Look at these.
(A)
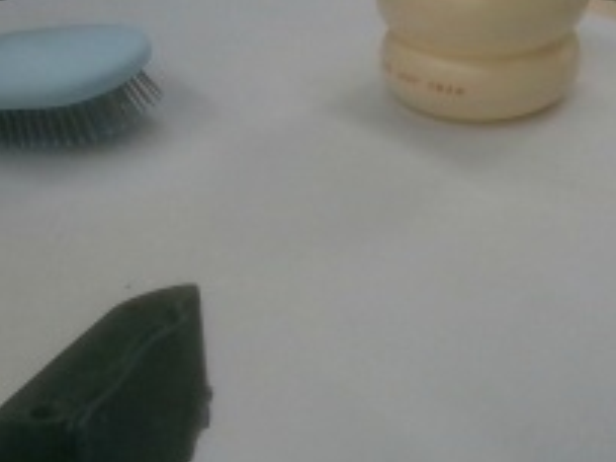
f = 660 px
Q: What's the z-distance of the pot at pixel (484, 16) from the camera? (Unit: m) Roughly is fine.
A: 0.29 m
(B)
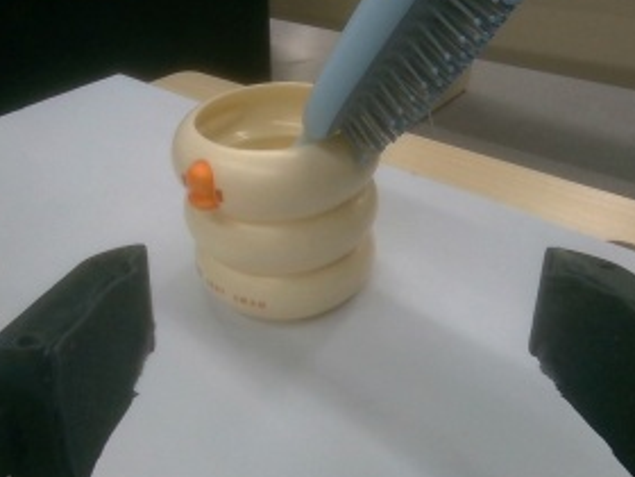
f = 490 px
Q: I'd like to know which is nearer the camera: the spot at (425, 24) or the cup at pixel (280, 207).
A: The spot at (425, 24)
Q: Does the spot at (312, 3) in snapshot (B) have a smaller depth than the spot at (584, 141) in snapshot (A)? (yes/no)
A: No
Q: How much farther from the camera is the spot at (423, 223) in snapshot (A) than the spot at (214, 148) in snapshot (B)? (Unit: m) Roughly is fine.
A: 0.05 m
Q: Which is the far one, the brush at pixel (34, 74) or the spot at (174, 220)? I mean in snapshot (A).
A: The brush at pixel (34, 74)
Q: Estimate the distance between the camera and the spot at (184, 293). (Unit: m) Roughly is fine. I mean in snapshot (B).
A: 0.29 m
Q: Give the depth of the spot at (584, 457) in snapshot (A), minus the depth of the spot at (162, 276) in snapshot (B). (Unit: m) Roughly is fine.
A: -0.13 m
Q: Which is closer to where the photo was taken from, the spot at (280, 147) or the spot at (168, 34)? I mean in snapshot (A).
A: The spot at (280, 147)
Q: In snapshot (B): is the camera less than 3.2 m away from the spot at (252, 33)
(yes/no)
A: Yes
